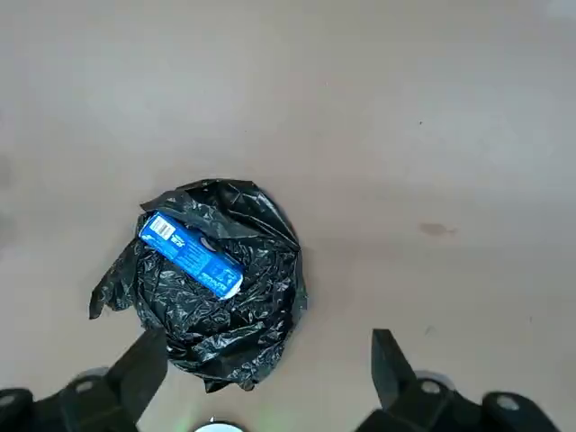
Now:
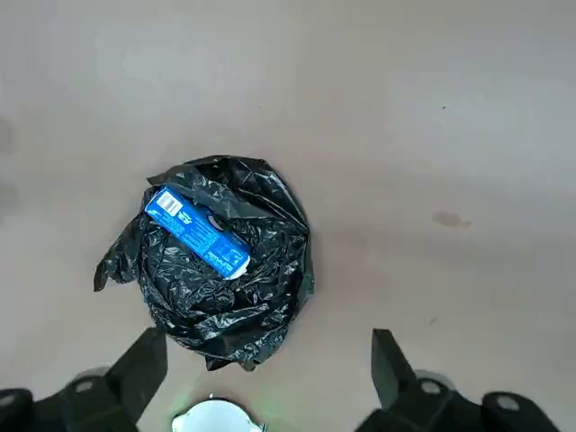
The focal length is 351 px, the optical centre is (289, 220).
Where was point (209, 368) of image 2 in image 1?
[208, 390]
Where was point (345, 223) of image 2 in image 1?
[334, 238]
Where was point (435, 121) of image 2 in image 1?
[413, 136]
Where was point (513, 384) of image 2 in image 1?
[513, 391]
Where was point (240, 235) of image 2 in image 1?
[233, 255]
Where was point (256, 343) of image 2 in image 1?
[254, 361]
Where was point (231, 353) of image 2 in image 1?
[229, 373]
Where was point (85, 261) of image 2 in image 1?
[82, 289]
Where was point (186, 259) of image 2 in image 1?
[182, 282]
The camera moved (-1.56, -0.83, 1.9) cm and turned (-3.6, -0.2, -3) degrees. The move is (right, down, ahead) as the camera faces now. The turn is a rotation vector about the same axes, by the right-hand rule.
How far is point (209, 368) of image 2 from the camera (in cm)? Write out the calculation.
Match in image 1: (208, 390)
Lens distortion: small
With the camera's turn undone = (208, 390) rotated by (3.6, 0.2, 3) degrees = (204, 359)
Parallax in y = 359 - 368 = -9 px, too small to triangulate
Depth: about 64.2 cm
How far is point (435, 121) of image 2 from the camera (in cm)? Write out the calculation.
Match in image 1: (413, 136)
Lens distortion: small
With the camera's turn undone = (413, 136) rotated by (3.6, 0.2, 3) degrees = (421, 119)
Parallax in x = 421 - 435 = -14 px
Pixels from centre = 421 - 289 = 132 px
Depth = (focal length * move right - pixels from centre * move ahead) / parallax = (351 * (-1.56) - 132 * 1.9) / (-14) = (-547.56 - 250.8) / (-14) = -798.36 / (-14) = 57.0 cm
